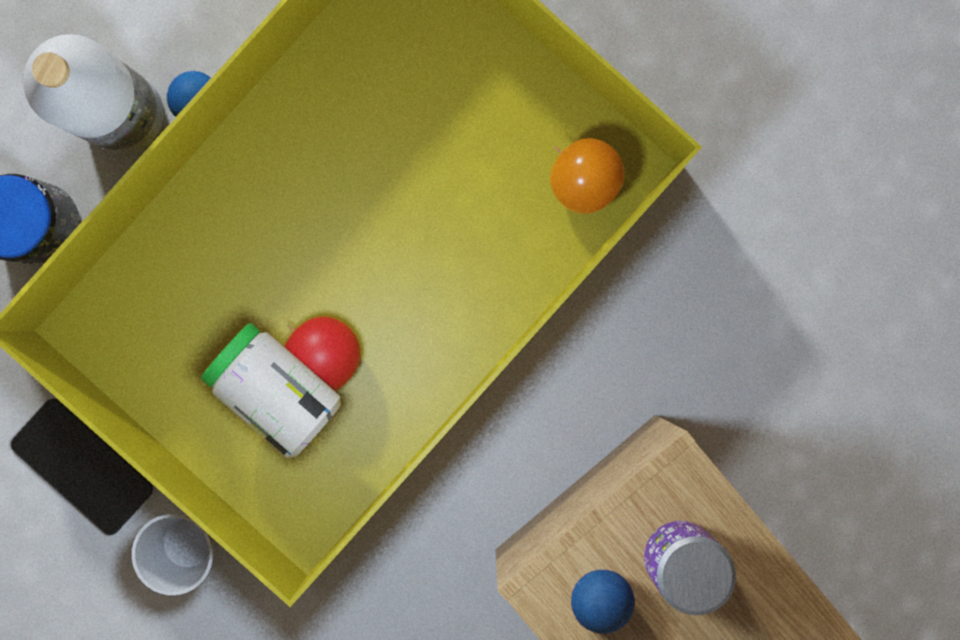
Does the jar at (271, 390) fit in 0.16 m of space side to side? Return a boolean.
True
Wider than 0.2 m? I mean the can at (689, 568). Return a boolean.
False
